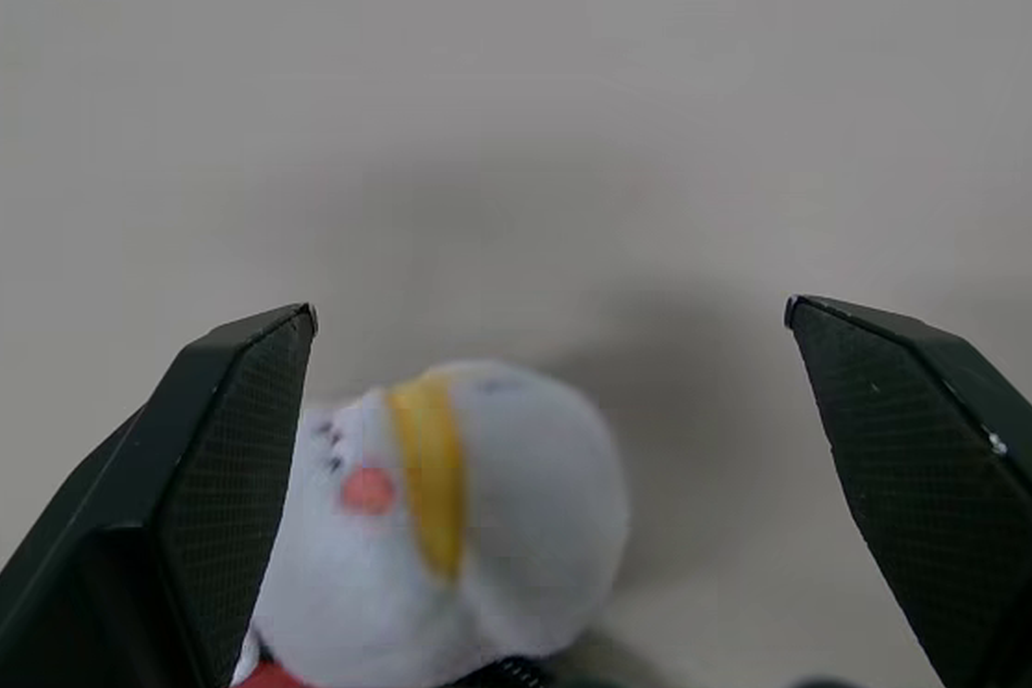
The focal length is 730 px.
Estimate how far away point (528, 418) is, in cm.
13.1
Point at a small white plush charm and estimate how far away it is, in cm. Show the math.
Position in the image: (454, 528)
Edge pixels: (390, 388), (473, 668)
Apparent size = √((473 - 390)² + (668 - 388)²) = 292 px
Real size ≈ 5.0 cm
Distance from the camera = focal length × real size / apparent size = 730 × 5.0 / 292 = 12.5 cm
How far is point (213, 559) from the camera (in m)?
0.069
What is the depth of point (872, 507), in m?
0.083
